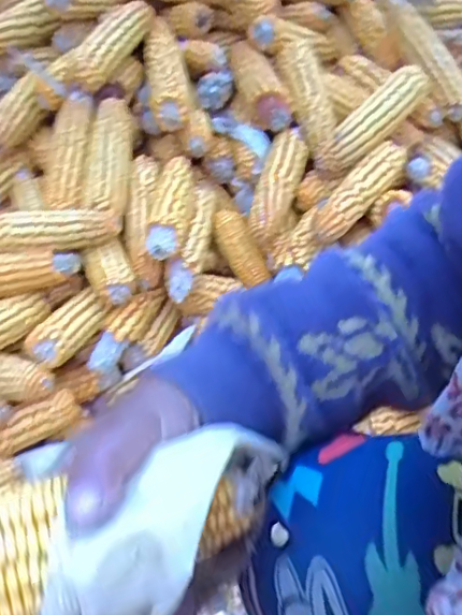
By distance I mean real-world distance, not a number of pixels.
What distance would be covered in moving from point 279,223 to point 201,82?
0.237 meters

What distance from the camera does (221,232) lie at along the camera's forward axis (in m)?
0.824

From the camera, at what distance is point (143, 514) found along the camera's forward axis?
9.15 inches

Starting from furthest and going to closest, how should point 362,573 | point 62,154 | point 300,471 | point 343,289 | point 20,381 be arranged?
1. point 62,154
2. point 20,381
3. point 343,289
4. point 300,471
5. point 362,573

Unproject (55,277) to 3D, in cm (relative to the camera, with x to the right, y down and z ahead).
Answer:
(-21.0, -3.6, 75.5)

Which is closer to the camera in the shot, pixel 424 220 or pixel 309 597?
pixel 309 597

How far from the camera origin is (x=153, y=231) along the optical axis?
73.8cm

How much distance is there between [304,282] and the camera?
13.92 inches

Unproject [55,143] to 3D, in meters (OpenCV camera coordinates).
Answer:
(-0.218, -0.204, 0.793)

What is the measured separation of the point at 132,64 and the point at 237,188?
214 millimetres

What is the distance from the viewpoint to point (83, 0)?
0.837 m

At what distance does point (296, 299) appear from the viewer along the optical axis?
0.336 meters

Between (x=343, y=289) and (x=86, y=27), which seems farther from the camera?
(x=86, y=27)

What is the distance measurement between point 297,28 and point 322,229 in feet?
1.068

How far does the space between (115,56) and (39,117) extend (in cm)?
12.9

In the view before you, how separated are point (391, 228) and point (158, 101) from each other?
508mm

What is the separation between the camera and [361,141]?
790mm

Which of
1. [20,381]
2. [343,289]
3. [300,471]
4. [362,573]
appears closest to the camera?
[362,573]

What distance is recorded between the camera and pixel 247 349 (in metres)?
0.310

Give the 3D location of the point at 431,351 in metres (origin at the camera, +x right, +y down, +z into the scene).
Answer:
(0.112, 0.025, 0.345)

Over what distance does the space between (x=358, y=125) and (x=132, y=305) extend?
360 millimetres

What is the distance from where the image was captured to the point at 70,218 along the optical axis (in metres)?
0.752
